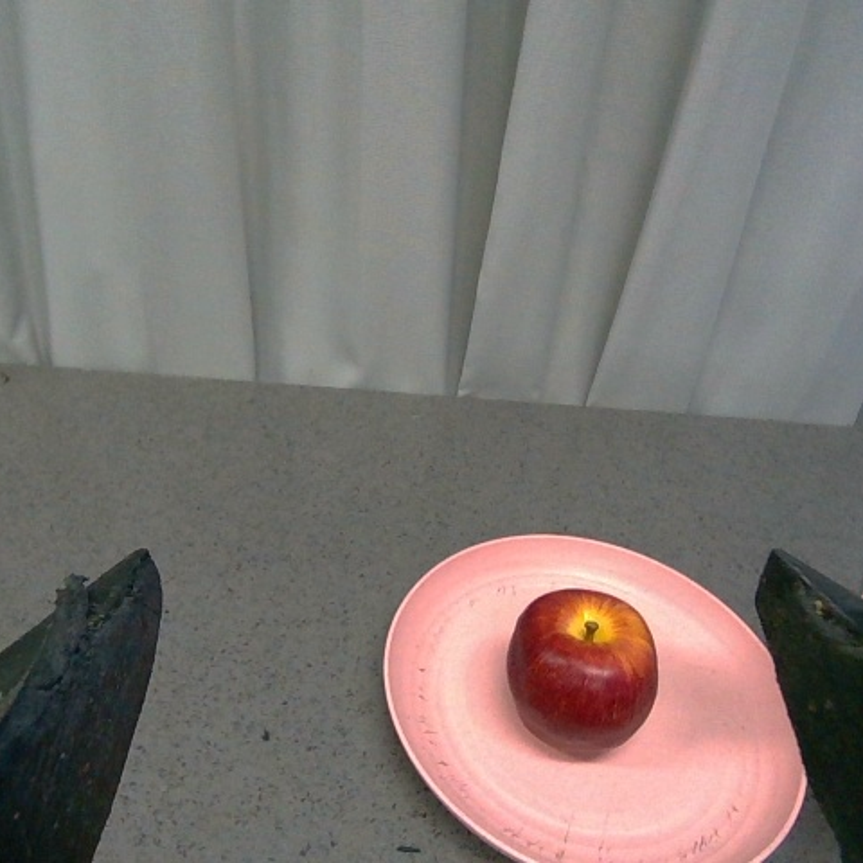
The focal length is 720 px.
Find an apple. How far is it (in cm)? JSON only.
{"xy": [583, 671], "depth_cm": 34.9}
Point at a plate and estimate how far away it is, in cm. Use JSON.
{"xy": [459, 721], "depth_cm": 39.6}
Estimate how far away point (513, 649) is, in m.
0.38
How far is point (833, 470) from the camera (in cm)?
64.8
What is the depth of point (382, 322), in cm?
67.6
